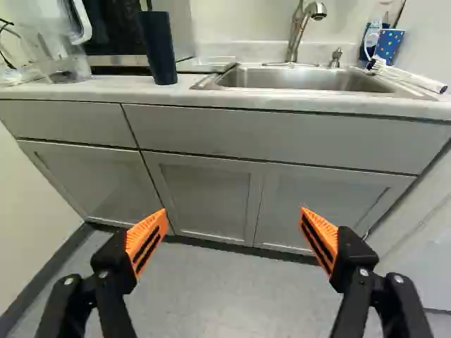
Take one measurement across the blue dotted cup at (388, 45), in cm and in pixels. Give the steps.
Real size: about 8.4 cm
Edge pixels: (377, 41), (397, 49)
Size in the image = sqrt((397 - 377)^2 + (49 - 41)^2) = 22 px
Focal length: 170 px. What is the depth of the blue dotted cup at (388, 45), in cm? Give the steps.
Distance = focal length * real size / size in the image = 170 * 8.4 / 22 = 64.9 cm
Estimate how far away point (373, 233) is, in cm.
66.9
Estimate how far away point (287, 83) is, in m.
0.789
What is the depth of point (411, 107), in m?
0.380
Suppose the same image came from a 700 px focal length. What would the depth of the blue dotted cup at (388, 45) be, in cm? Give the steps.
Distance = focal length * real size / size in the image = 700 * 8.4 / 22 = 267.3 cm
